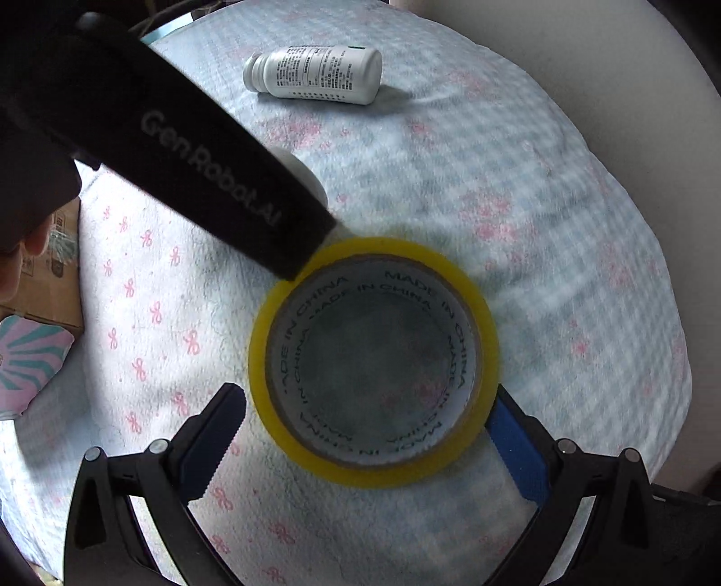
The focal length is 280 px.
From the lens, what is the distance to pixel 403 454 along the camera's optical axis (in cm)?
9.5

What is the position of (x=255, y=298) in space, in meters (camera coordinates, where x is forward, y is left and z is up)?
(0.147, 0.059, 0.005)

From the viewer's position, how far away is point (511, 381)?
0.133 metres

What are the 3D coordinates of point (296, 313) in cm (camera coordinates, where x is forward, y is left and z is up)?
(11.5, 2.7, -0.2)

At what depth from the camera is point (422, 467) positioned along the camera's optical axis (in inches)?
3.50

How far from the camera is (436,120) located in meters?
0.172

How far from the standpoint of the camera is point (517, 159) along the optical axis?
6.53 inches

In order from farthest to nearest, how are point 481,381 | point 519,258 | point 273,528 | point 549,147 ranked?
1. point 549,147
2. point 519,258
3. point 273,528
4. point 481,381

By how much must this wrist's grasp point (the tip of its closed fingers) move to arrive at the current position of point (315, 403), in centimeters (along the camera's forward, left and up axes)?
(0.4, 2.4, -1.2)

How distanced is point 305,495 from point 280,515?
23mm

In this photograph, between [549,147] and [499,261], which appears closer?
[499,261]

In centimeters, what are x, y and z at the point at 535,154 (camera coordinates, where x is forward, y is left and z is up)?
(16.8, -14.3, 12.7)

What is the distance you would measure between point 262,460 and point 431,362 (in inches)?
4.16

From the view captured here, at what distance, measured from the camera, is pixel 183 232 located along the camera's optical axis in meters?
0.157

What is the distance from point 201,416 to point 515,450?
0.365 feet

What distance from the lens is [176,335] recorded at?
143 millimetres

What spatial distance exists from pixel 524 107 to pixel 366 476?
31.8 cm

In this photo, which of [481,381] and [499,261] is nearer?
[481,381]

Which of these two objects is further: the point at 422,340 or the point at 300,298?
the point at 422,340

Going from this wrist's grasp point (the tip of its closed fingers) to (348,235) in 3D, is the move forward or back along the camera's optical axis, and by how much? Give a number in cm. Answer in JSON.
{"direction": "forward", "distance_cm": 2.3}

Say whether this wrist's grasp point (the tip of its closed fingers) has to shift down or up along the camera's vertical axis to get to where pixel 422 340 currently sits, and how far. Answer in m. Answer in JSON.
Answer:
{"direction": "up", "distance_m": 0.020}

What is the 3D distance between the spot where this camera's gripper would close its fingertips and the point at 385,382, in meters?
0.012

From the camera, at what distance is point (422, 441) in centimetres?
10.0

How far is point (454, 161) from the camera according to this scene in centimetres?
16.4

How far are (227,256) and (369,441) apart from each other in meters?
0.134

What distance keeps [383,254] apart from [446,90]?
19.7cm

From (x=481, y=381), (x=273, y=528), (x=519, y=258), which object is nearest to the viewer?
(x=481, y=381)
